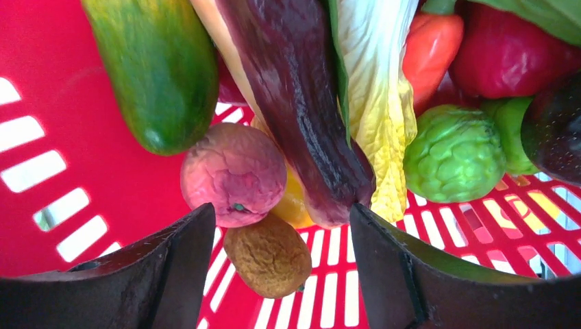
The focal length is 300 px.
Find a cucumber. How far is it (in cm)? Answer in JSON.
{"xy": [157, 68], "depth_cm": 13.5}
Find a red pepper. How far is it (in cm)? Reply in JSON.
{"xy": [506, 54], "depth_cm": 18.2}
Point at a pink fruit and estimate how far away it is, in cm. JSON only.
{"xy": [233, 172], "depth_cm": 16.3}
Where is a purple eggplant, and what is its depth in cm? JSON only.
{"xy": [301, 103], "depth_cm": 12.0}
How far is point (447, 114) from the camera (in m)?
0.20
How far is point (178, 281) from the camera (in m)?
0.10
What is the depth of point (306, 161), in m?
0.14
